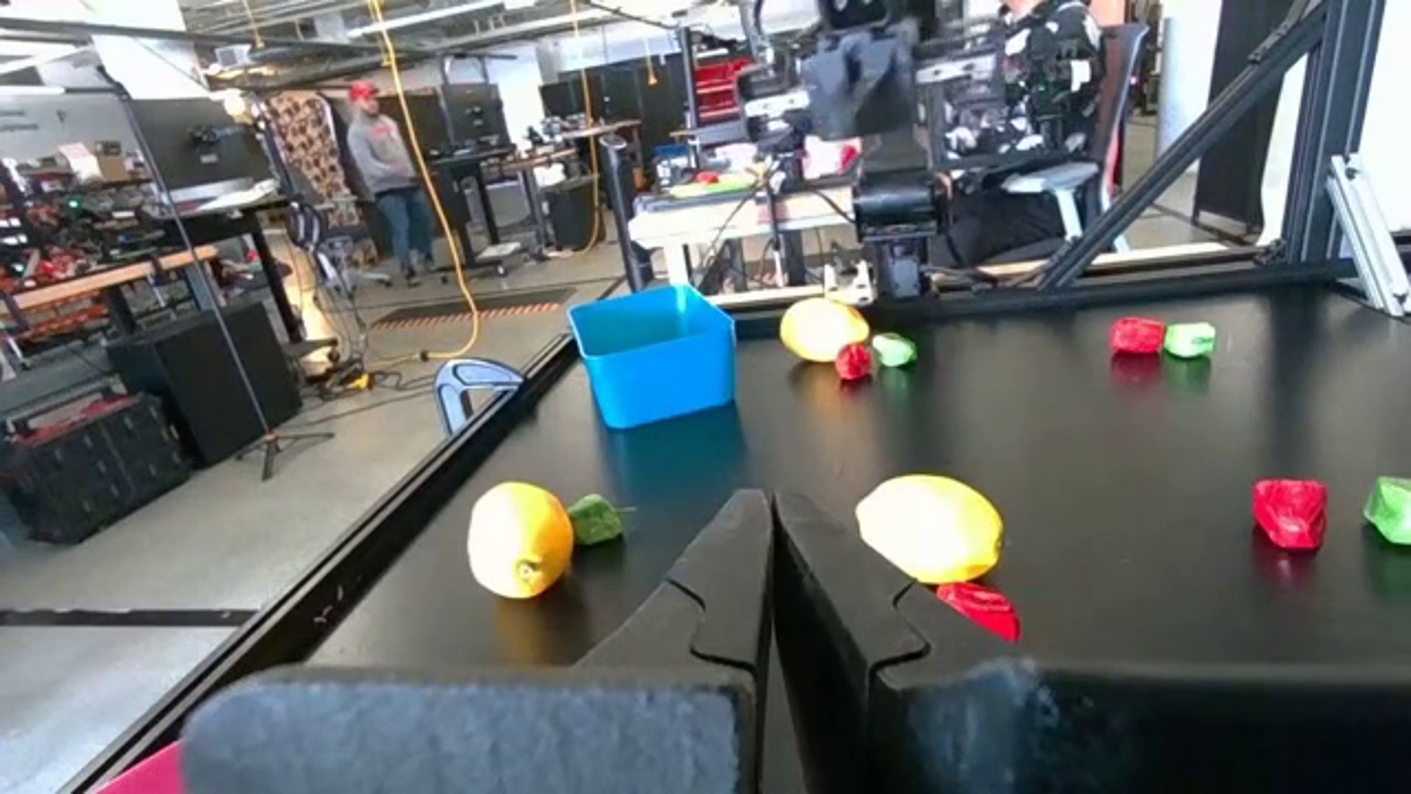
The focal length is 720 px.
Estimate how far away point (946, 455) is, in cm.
44.2
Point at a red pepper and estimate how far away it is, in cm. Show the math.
Location: (1290, 499)
Opposite edges: (1290, 481), (1290, 548)
Apparent span = 548 - 481 = 67 px
Real span ≈ 3.0 cm
Depth = focal length · real span / apparent span = 720 · 3.0 / 67 = 32.2 cm
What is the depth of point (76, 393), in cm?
278.1
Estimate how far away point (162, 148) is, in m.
3.021
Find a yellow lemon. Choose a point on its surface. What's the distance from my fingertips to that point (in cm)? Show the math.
Where the fingertips would meet: pixel (776, 528), depth ≈ 11.0 cm
Yellow lemon: pixel (929, 519), depth ≈ 32.0 cm
Ahead = object depth - fingertip depth = 32.0 - 11.0 = 21.0 cm
Right of the fingertips ≈ 8.8 cm
Down from the fingertips ≈ 3.3 cm
Total distance = √(ahead² + right² + down²) = √(21.0² + 8.8² + 3.3²) = 23.0 cm
